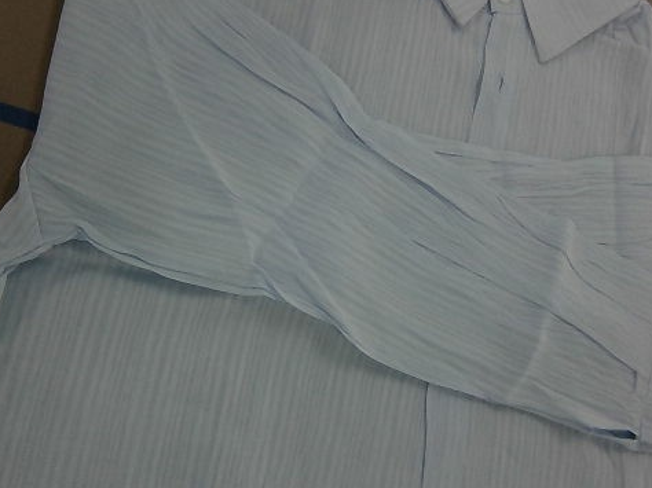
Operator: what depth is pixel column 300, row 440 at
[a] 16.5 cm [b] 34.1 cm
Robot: b
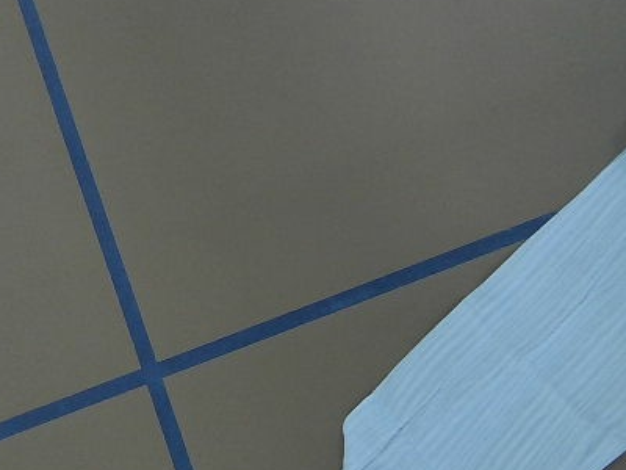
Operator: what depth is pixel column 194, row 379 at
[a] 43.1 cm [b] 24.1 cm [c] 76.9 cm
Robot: a
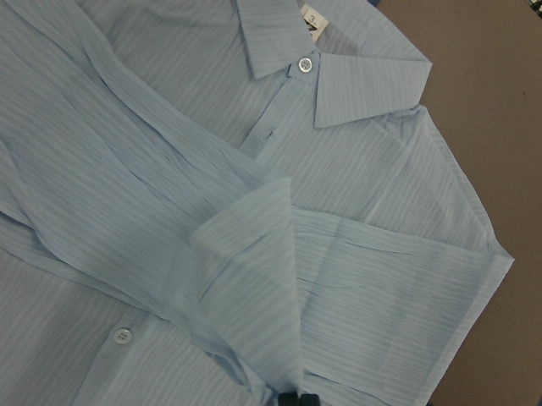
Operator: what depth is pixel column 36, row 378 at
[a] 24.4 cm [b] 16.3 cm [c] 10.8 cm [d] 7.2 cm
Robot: a
